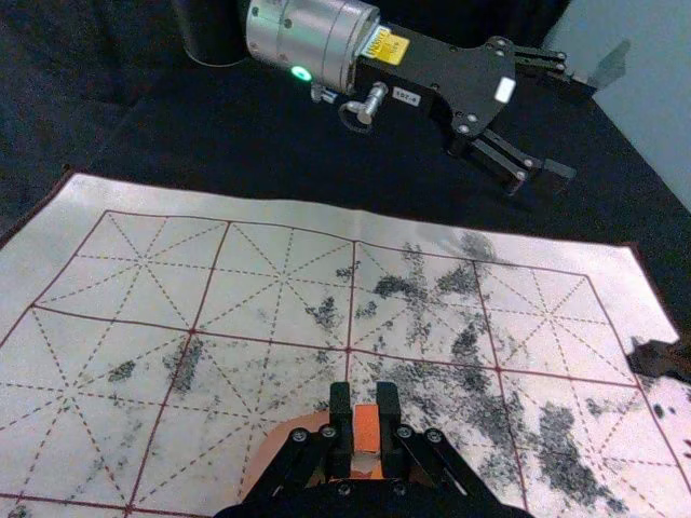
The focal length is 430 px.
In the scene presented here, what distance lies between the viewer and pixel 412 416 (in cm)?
24.7

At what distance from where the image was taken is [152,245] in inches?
12.24

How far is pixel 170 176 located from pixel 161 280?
0.119 m

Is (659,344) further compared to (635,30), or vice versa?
(635,30)

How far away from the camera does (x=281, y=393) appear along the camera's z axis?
24.6 centimetres

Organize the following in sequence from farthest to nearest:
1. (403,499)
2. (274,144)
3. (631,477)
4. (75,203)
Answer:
(274,144) → (75,203) → (631,477) → (403,499)

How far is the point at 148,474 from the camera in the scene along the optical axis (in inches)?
8.19

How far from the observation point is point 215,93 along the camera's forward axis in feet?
1.577

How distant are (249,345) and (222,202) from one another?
0.460 feet

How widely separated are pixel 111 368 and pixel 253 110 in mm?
317

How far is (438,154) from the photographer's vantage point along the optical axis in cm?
44.9

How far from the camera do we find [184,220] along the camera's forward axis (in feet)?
1.088

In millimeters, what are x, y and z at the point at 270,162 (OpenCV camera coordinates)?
(-68, -91, 399)

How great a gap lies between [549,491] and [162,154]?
0.388m

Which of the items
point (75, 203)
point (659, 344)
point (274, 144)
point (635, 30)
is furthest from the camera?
point (635, 30)

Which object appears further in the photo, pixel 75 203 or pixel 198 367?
pixel 75 203

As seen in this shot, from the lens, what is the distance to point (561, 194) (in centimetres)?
42.9

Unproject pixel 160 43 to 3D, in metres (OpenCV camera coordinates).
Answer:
(-0.295, -0.349, 0.682)

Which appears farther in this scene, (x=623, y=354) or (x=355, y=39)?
(x=623, y=354)

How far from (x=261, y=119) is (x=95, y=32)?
1.447 feet

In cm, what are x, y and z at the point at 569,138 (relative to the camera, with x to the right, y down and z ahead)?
(27.9, -14.9, 52.0)

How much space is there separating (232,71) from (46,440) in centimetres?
44.9

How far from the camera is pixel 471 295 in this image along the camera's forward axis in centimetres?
31.9
